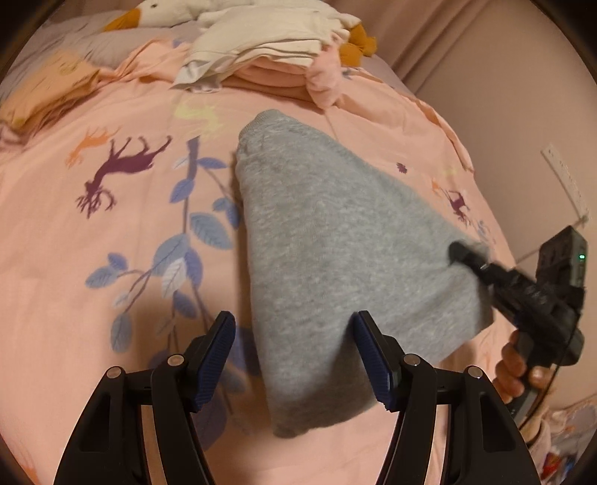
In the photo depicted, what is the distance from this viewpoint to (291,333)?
11.6 centimetres

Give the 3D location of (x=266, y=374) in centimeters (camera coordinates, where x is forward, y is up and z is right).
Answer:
(11.1, -6.4, -1.7)

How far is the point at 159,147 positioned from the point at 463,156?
32.74 inches

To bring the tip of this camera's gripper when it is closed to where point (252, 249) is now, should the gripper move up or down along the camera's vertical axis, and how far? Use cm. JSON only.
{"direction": "up", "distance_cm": 3.9}

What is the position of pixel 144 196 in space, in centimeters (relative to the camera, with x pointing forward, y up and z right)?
(16.7, 5.3, -13.7)

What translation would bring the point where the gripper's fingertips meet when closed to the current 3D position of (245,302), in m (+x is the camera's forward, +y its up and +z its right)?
(0.031, 0.001, -0.038)

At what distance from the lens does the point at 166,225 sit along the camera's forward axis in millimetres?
163

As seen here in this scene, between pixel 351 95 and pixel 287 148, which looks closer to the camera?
pixel 287 148

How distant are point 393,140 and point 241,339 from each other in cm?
48.6

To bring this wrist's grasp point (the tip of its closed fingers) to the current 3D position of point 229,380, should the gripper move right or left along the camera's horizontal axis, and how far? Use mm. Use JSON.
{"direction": "left", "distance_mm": 45}

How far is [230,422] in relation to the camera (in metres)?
0.116

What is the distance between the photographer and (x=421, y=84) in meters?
1.030

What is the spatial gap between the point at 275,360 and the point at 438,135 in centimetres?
71.3

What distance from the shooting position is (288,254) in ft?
0.446

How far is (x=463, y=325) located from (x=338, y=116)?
0.398m

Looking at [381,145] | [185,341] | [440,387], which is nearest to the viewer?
[440,387]

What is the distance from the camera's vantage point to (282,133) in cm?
18.4

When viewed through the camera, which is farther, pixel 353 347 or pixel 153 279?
pixel 153 279

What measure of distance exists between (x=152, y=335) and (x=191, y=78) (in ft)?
1.180

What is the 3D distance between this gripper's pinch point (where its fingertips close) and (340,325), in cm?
2.6

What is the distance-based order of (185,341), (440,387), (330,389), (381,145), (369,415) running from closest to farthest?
(440,387) < (330,389) < (185,341) < (369,415) < (381,145)

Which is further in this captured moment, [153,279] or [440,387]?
[153,279]

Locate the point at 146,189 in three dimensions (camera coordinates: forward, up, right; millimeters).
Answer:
(171, 61, -138)

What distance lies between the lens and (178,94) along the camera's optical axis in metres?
0.247

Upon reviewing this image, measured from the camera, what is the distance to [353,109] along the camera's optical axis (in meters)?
0.411

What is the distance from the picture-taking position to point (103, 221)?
5.61 inches

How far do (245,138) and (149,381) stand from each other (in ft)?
0.654
